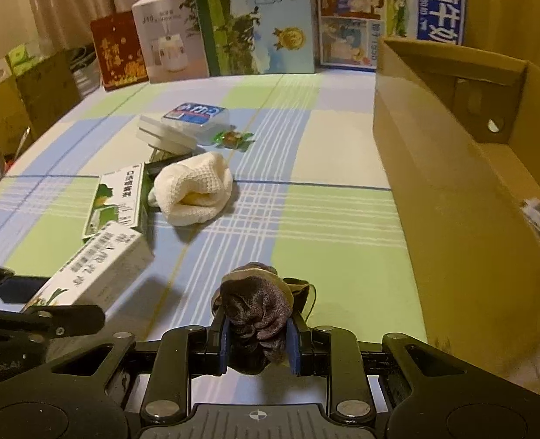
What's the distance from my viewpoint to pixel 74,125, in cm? 51.3 centimetres.
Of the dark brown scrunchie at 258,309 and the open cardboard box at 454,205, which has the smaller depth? The dark brown scrunchie.
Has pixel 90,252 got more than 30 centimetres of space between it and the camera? No.
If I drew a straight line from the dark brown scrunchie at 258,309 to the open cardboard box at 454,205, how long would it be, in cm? 11.6 centimetres.
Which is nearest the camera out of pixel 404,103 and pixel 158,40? Pixel 404,103.
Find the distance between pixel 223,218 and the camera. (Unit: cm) 30.0 centimetres.
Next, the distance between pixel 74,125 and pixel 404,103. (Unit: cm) 55.2 centimetres.
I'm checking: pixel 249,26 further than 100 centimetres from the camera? No.
